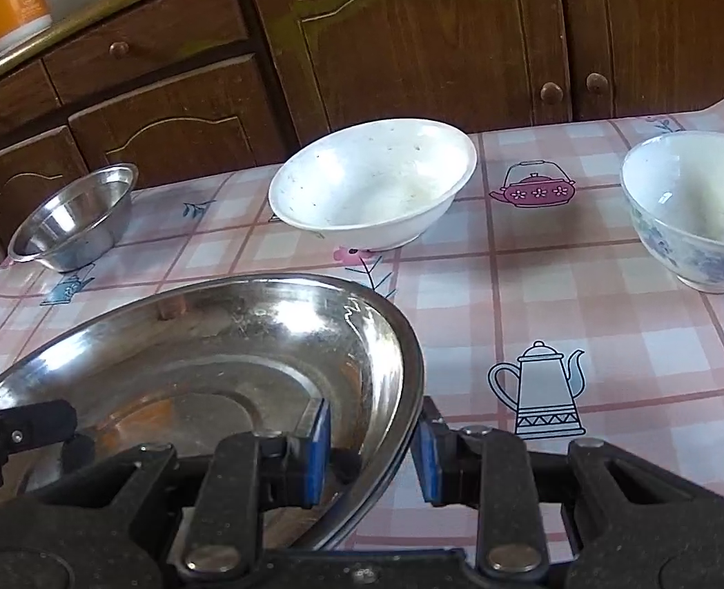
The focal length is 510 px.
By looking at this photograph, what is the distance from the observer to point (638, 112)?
21.79 inches

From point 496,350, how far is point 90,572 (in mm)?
252

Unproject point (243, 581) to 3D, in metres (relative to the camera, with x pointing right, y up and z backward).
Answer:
(-0.014, -0.034, -0.054)

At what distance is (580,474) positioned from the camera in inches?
3.07

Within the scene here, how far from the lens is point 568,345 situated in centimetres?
26.7

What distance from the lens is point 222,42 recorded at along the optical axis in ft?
2.01

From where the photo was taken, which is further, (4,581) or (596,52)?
(596,52)

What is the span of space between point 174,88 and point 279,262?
0.44 metres

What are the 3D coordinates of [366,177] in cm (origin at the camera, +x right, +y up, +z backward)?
(0.4, 9.7, -41.7)

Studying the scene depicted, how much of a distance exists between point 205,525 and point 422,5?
1.972ft

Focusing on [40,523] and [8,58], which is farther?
[8,58]

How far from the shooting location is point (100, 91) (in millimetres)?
683

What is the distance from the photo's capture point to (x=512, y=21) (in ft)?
1.70

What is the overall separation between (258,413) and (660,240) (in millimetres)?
217

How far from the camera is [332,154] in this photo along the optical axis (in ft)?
1.35

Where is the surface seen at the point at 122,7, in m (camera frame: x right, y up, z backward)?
(-0.337, 0.402, -0.584)

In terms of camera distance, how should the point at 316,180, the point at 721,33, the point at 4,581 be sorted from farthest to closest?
the point at 721,33
the point at 316,180
the point at 4,581

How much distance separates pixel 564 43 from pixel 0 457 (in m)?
0.63

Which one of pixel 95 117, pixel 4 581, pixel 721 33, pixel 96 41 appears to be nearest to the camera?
pixel 4 581

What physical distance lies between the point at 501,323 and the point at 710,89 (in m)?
0.50

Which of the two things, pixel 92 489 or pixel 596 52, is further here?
pixel 596 52

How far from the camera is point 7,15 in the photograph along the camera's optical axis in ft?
2.37

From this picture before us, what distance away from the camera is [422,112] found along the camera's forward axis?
2.038 feet
